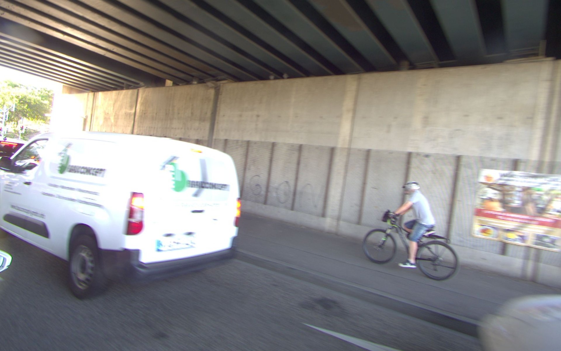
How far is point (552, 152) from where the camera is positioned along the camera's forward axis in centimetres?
594

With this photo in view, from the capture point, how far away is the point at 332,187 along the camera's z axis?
27.5 ft

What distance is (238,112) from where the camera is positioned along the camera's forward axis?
10.5 m

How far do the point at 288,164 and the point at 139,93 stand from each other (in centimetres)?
935

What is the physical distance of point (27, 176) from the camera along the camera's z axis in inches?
157

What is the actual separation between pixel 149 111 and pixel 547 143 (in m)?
13.9

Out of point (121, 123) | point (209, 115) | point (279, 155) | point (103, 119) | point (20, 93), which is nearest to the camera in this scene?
point (279, 155)

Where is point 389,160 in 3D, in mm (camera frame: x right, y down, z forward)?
(2821, -587, 7579)

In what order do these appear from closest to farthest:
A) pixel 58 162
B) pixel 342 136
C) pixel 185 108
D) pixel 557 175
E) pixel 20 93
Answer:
pixel 58 162, pixel 557 175, pixel 342 136, pixel 185 108, pixel 20 93

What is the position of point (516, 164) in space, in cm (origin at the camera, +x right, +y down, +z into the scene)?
(503, -39, 617)

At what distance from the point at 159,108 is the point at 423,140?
1097 cm

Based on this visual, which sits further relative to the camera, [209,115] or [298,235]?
[209,115]

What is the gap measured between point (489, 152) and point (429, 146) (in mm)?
1229

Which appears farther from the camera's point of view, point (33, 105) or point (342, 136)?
point (33, 105)

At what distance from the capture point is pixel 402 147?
24.4 ft

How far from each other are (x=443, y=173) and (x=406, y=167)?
2.77 feet

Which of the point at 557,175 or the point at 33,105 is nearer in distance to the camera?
the point at 557,175

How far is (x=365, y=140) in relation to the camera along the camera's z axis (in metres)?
7.97

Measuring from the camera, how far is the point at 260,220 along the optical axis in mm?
9145

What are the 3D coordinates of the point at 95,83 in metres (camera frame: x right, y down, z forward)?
(-10.68, -5.50, 16.55)

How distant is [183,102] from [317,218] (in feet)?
24.9

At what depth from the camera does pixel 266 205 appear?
9559 mm

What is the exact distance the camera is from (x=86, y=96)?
16.7 meters
